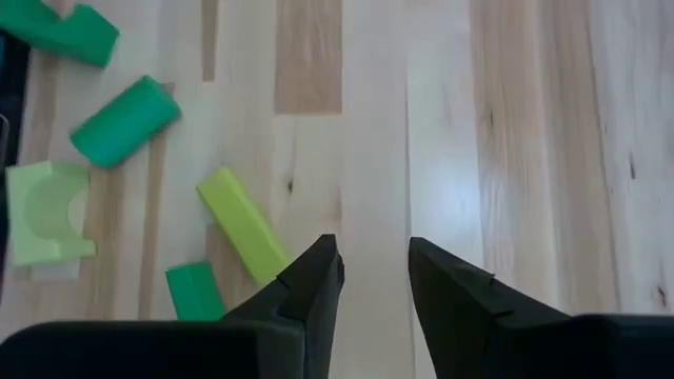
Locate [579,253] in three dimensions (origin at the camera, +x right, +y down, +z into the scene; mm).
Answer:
(144, 37, 206)

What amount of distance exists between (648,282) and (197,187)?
10.91 inches

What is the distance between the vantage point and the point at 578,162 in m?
0.21

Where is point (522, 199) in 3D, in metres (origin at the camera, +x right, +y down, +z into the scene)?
(0.112, 0.005, 0.212)

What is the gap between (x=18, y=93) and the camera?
0.24 m

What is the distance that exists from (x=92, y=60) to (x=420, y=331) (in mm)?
282

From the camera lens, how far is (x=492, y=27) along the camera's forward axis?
229 millimetres

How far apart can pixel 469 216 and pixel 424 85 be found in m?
0.09

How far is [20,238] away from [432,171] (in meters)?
0.25

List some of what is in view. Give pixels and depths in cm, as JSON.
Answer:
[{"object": "green cylinder", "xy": [124, 120], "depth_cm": 21.2}, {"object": "short green block", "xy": [195, 292], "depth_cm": 19.1}, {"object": "pale green arch", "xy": [47, 211], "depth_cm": 21.5}, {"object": "lime bar", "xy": [242, 223], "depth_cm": 20.8}]

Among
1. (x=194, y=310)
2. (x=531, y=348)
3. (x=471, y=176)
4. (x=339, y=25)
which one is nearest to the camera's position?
(x=531, y=348)

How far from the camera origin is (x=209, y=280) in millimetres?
207

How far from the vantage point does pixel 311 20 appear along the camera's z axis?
239 millimetres

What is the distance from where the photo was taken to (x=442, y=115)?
22.3 cm

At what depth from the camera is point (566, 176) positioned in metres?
0.21

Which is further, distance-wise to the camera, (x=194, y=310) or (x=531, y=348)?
(x=194, y=310)

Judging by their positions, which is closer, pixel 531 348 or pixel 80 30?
pixel 531 348

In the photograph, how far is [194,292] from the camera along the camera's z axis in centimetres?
19.1
